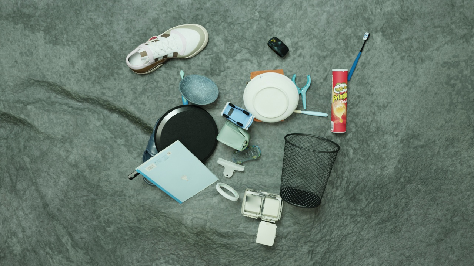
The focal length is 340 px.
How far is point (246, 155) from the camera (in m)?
1.211
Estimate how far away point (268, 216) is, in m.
1.203
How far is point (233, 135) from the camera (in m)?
1.137
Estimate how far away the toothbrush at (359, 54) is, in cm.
115.1
